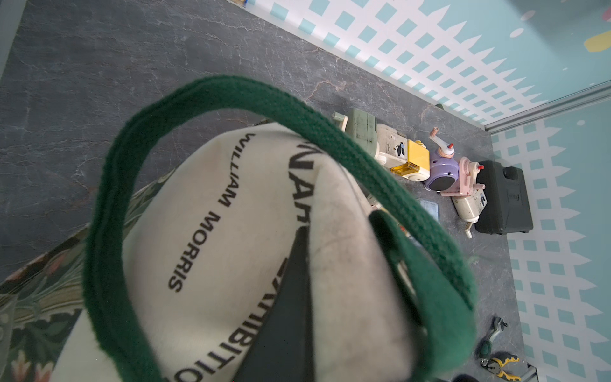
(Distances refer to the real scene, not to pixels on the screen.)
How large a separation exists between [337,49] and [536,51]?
474 millimetres

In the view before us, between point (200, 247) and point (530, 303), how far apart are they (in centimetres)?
98.2

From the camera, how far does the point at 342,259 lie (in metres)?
0.070

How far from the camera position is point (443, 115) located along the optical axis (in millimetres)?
656

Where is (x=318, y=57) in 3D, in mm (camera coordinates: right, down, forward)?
(17, -236, 424)

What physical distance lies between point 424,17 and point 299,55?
255 mm

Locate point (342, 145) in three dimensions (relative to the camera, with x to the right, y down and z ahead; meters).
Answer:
(0.014, -0.016, 0.091)

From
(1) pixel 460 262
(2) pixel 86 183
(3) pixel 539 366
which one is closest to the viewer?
(1) pixel 460 262

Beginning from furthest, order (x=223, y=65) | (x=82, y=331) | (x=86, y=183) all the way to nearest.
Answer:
(x=223, y=65) → (x=86, y=183) → (x=82, y=331)

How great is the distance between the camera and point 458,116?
71.7 cm

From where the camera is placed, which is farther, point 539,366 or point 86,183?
point 539,366

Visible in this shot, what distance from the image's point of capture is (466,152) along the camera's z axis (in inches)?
26.96

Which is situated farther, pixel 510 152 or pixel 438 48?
pixel 510 152

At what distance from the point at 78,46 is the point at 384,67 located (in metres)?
0.540

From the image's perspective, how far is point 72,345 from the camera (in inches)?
3.89

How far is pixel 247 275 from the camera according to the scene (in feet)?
0.339

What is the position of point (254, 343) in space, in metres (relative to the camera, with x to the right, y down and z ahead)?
(-0.014, 0.038, 0.055)

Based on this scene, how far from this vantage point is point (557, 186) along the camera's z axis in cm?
66.3

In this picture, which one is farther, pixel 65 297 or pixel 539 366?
pixel 539 366

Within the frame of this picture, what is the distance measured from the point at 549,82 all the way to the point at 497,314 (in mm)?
628

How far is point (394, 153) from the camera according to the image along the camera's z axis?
41.2 centimetres

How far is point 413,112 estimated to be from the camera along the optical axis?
0.573 meters

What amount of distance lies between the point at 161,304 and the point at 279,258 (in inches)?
2.43
